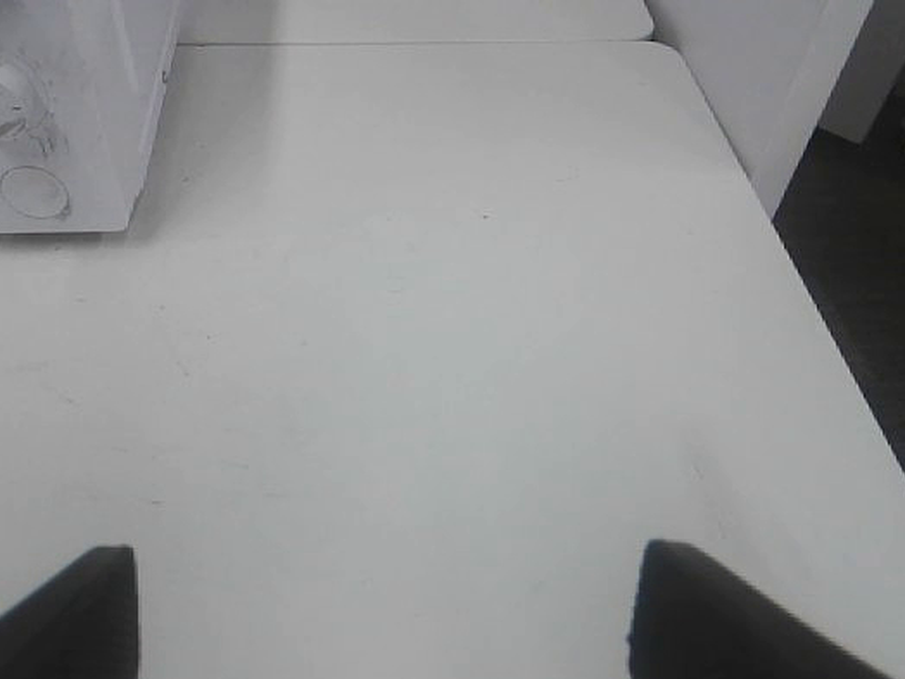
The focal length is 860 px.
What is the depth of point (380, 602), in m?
0.377
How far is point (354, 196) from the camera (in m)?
0.564
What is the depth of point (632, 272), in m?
0.520
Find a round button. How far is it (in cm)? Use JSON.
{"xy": [35, 192], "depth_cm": 48.6}
